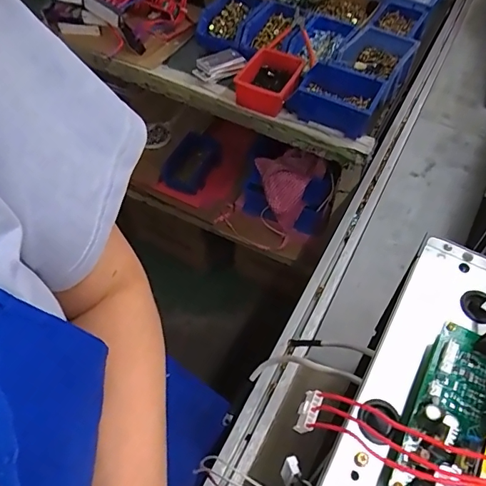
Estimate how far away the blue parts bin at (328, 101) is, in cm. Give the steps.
Edge pixels: (298, 85), (373, 113)
True size ≈ 14.9 cm
Size in the image = √((373 − 298)² + (113 − 85)²) = 80 px
Focal length ≈ 460 px
Depth = focal length × true size ÷ size in the image = 460 × 14.9 ÷ 80 = 85.7 cm
